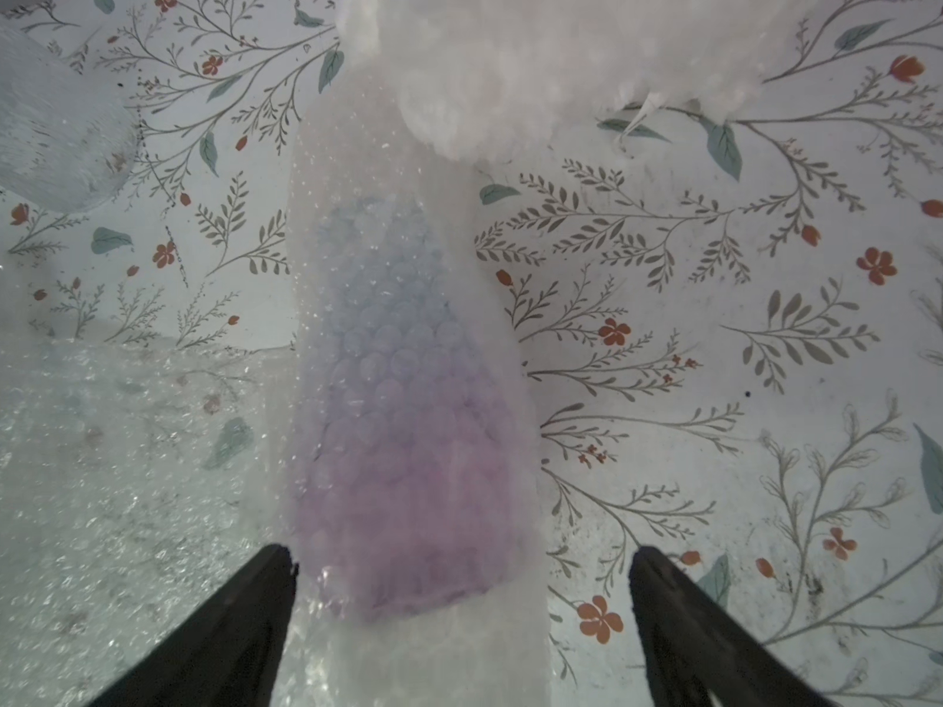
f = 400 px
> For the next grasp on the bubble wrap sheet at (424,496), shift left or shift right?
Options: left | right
left
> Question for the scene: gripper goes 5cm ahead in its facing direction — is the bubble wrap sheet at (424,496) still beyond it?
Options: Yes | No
No
